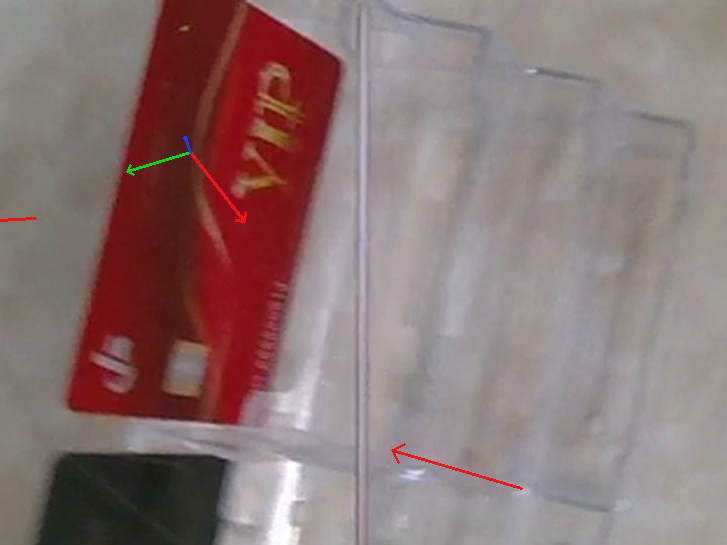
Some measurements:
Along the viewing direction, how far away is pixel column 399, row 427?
About 26.8 cm
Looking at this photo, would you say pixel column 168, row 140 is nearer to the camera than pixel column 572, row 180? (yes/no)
Yes
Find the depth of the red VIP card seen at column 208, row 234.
About 18.5 cm
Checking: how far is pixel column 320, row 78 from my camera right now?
About 20.4 cm
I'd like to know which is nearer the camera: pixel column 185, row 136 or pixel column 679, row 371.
Pixel column 185, row 136
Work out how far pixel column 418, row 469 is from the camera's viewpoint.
About 26.5 cm
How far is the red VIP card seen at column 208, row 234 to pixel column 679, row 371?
About 14.1 cm
